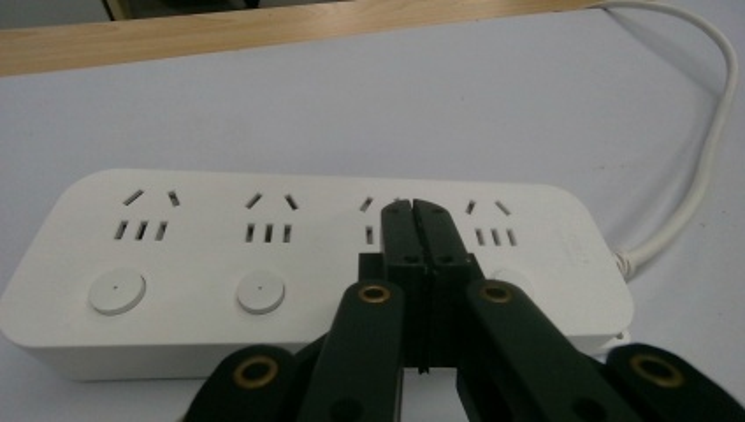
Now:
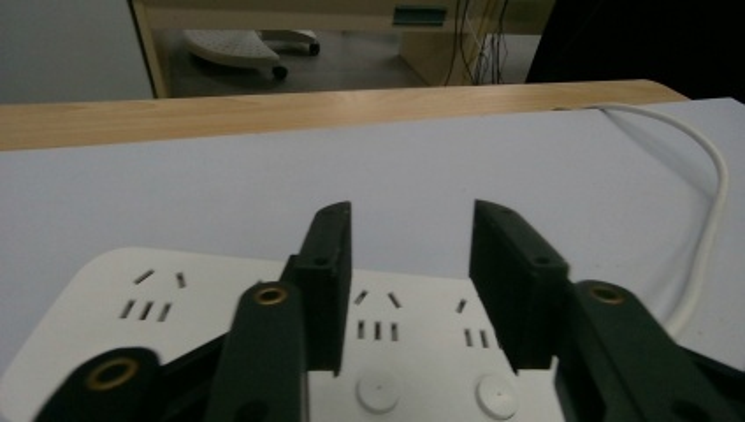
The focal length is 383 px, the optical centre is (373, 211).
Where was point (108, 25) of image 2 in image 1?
out of view
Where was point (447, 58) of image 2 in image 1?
out of view
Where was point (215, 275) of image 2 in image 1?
[210, 191]
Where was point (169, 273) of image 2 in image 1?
[160, 192]
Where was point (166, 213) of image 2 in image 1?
[148, 139]
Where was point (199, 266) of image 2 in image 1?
[191, 184]
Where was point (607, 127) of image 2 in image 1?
[609, 27]
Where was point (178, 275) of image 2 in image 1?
[170, 194]
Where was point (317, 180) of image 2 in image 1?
[306, 96]
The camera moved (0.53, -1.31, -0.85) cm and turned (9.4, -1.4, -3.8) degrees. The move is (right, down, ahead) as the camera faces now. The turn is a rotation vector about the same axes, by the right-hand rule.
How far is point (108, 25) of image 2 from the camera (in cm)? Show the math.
Same point in image 1: out of view, so can't triangulate
Estimated depth ≈ 105.2 cm
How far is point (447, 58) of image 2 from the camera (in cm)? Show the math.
Same point in image 1: out of view, so can't triangulate
Estimated depth ≈ 163.5 cm
